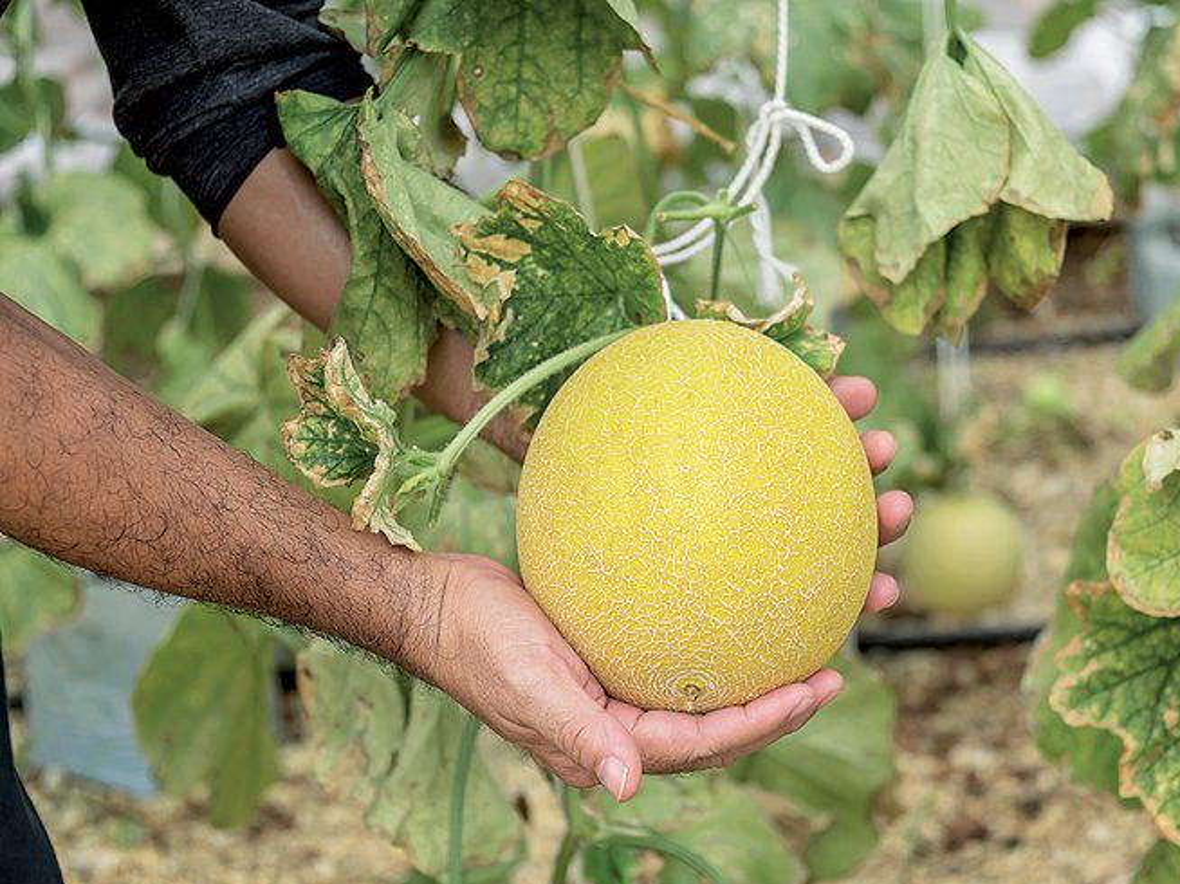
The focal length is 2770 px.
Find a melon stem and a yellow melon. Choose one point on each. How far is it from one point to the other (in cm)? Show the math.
Melon stem: pixel (504, 403), depth ≈ 111.6 cm
Yellow melon: pixel (699, 516), depth ≈ 108.3 cm
Difference in the image plane ≈ 9.1 cm
Depth difference = 111.6 - 108.3 = 3.3 cm
Straight-line distance = √(difference in the image plane² + depth difference²) = √(9.1² + 3.3²) = 9.7 cm
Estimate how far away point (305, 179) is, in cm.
127.3
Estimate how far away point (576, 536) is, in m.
1.101
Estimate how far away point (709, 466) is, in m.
1.089
